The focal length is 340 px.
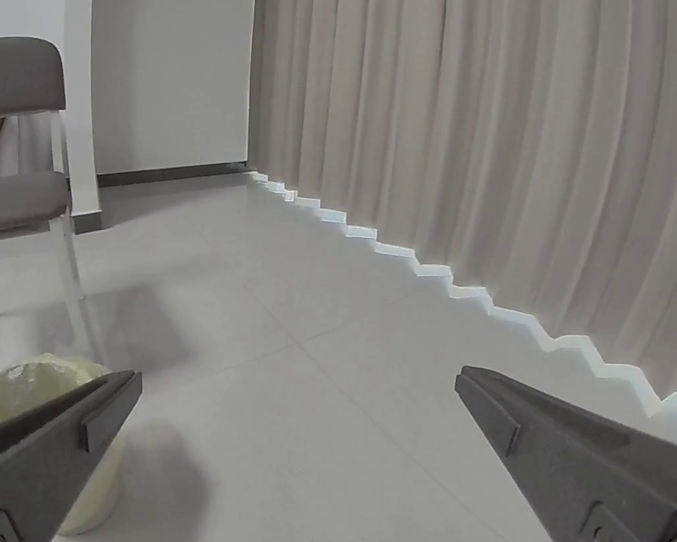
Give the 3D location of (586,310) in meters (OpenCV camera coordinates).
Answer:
(0.769, 0.147, 0.966)

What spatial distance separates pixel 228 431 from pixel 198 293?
537mm

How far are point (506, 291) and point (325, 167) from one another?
42.23 inches

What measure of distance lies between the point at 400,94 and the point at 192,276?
3.544 feet

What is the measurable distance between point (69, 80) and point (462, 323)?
5.788 ft

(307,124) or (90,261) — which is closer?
(90,261)

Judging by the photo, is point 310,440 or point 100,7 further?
point 100,7

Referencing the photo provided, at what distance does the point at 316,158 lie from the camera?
5.996 ft

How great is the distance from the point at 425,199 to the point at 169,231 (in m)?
1.144

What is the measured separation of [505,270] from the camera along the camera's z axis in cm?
112.8

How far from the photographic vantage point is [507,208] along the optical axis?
3.582 feet

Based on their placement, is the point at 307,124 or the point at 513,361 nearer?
the point at 513,361

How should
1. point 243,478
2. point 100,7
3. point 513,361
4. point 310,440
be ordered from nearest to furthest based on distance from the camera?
1. point 243,478
2. point 310,440
3. point 513,361
4. point 100,7

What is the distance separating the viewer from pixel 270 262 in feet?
4.389

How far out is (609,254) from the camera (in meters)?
0.865

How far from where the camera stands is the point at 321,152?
1.804 metres

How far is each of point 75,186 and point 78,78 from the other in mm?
476

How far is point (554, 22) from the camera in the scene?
0.772 m

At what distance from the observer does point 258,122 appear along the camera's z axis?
7.244 ft

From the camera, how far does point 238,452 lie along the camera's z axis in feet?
2.118

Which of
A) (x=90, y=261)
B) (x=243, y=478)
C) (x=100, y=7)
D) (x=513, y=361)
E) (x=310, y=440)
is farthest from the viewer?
(x=100, y=7)

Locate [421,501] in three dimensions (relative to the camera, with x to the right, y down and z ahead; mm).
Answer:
(164, 440, 606)

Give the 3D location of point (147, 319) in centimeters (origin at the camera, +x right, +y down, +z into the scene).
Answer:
(-55.6, 15.9, 93.0)
